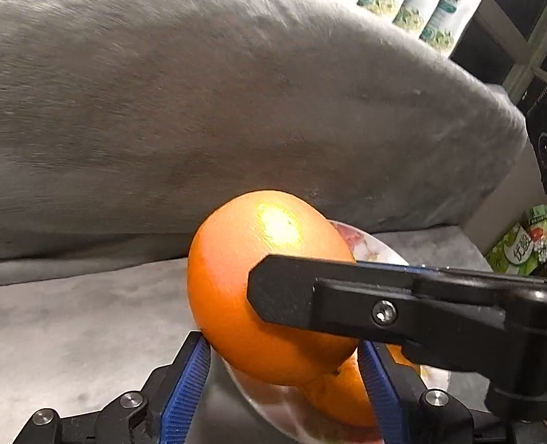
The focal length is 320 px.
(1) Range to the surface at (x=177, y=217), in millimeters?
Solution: Around 194 millimetres.
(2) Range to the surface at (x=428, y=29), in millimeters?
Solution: Around 377 millimetres.
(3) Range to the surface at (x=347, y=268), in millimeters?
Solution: Around 75 millimetres.
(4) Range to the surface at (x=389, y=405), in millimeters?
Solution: Around 73 millimetres.
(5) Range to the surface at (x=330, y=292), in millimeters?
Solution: Around 71 millimetres.
